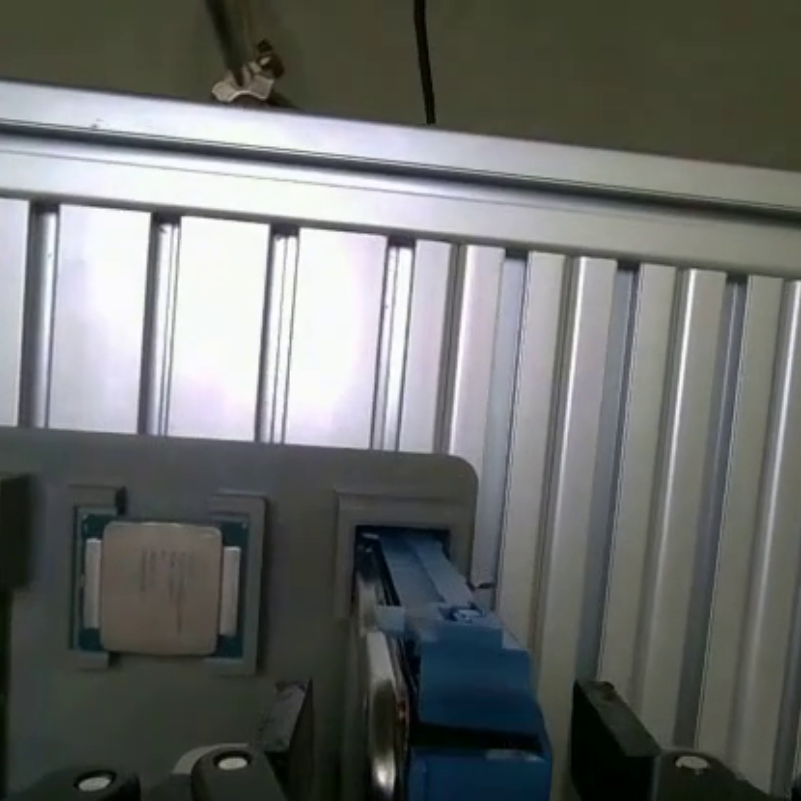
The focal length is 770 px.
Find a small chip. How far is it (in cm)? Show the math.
Position in the image: (161, 580)
Opposite edges: (157, 653), (163, 524)
Size in pixels = √((163 - 157)² + (653 - 524)²) = 129 px
Actual size ≈ 4.1 cm
Depth = focal length · actual size / size in pixels = 770 · 4.1 / 129 = 24.5 cm
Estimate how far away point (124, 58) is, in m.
0.972
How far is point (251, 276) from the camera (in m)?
0.253
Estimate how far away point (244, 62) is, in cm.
73.3
